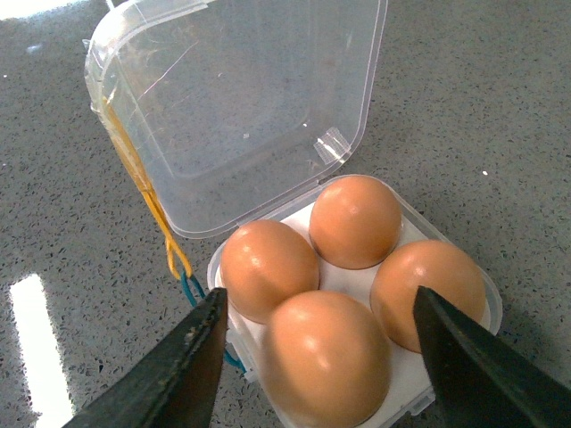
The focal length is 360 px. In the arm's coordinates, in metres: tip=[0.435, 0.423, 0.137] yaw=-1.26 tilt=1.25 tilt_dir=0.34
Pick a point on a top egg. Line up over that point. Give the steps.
Top egg: pixel (355, 222)
Going straight down, the gripper lands at: (315, 313)
Error right in the image ≈ 0.019 m
Error up in the image ≈ 0.045 m
Image right, in the arm's axes = (cos(yaw), sin(yaw)) = (cos(-1.26), sin(-1.26)) = (0.306, -0.952)
Image up, in the arm's axes = (-sin(yaw), cos(yaw)) = (0.952, 0.306)
Move = error right × image right + error up × image up = 0.019 × (0.306, -0.952) + 0.045 × (0.952, 0.306) = (0.049, -0.004) m
Target = tip + move = (0.435, 0.423) + (0.049, -0.004) = (0.484, 0.419) m
Length of the move = √(0.049² + (-0.004)²) = 0.049 m
Lined up already (within 0.02 m)? 0.049 ≥ 0.02, so no
